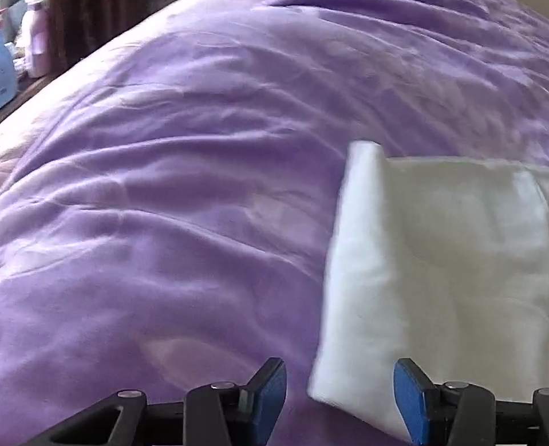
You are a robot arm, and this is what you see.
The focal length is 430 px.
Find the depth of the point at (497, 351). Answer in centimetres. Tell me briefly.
From the viewpoint of this photo, the point at (497, 351) is 21.0 cm away.
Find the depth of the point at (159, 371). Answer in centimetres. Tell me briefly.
From the viewpoint of this photo, the point at (159, 371) is 16.0 cm away.
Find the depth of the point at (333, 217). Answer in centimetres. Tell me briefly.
From the viewpoint of this photo, the point at (333, 217) is 26.9 cm away.
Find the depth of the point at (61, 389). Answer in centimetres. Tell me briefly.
From the viewpoint of this photo, the point at (61, 389) is 14.0 cm away.
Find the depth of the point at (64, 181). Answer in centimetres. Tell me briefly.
From the viewpoint of this photo, the point at (64, 181) is 23.8 cm away.
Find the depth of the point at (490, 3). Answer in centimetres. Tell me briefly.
From the viewpoint of this photo, the point at (490, 3) is 74.4 cm away.
